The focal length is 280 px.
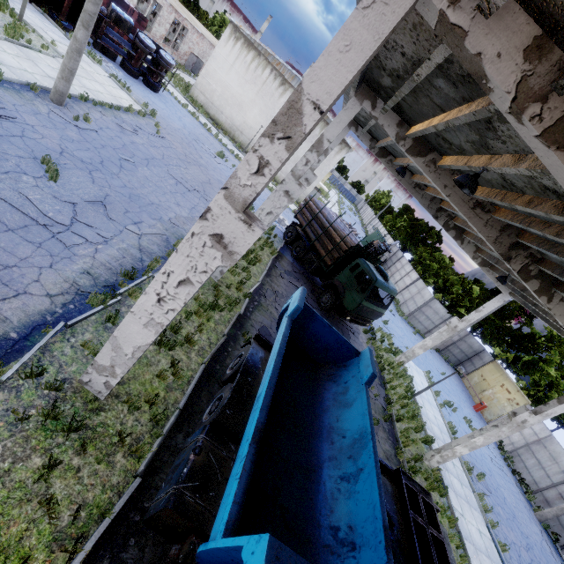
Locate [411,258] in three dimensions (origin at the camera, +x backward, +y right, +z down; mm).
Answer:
(-42625, 19647, -3530)

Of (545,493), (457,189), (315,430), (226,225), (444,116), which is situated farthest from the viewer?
(545,493)

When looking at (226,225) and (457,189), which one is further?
(457,189)

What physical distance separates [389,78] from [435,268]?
3582 cm

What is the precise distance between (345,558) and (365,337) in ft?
48.7

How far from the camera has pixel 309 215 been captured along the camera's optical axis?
1853 centimetres

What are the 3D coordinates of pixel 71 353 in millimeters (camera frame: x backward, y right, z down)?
(-5797, -4320, 1476)

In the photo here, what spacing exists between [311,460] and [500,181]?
7.56 meters

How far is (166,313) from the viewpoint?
177 inches

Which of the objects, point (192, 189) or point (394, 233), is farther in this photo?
point (394, 233)

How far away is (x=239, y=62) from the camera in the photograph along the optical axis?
1101 inches

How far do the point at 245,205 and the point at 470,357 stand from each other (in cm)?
3631

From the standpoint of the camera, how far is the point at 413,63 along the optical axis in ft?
16.2

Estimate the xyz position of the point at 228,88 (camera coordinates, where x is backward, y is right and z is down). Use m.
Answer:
(-29.02, -5.49, -19.90)

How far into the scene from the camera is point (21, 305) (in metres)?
5.75

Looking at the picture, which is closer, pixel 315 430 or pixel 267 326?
pixel 315 430

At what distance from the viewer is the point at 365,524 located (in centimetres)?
459

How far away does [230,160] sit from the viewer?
2448 centimetres

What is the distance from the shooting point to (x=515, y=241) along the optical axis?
866 cm

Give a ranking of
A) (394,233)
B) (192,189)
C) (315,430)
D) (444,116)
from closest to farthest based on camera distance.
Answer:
(444,116) → (315,430) → (192,189) → (394,233)

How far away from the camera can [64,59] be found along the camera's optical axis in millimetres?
10797

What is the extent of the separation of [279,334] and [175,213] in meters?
8.41

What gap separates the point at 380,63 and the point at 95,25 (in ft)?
74.7
